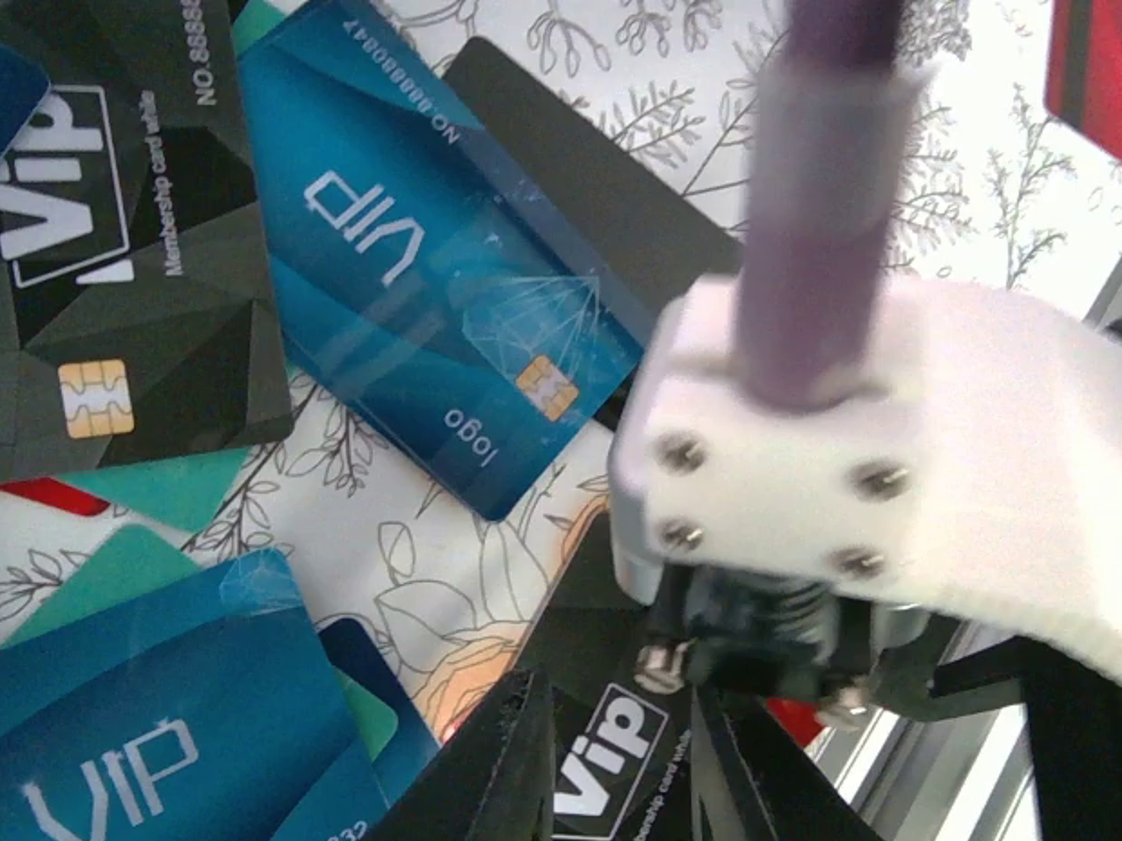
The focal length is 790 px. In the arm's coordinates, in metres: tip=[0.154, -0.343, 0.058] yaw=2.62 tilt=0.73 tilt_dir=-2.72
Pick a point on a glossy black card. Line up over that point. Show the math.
Glossy black card: at (87, 311)
Going straight down, the gripper lands at: (493, 659)
Error right in the picture ~ -0.066 m
Error up in the picture ~ 0.056 m
Picture right, in the arm's axes = (cos(yaw), sin(yaw)) = (cos(2.62), sin(2.62)) = (-0.867, 0.498)
Picture up, in the arm's axes = (-sin(yaw), cos(yaw)) = (-0.498, -0.867)
Move = error right * picture right + error up * picture up = -0.066 * (-0.867, 0.498) + 0.056 * (-0.498, -0.867) = (0.029, -0.081) m
New position = tip + move = (0.154, -0.343) + (0.029, -0.081) = (0.183, -0.424) m
Distance to move = sqrt(0.029**2 + (-0.081)**2) = 0.086 m
Lined up already (within 0.02 m)? 0.086 >= 0.02, so no
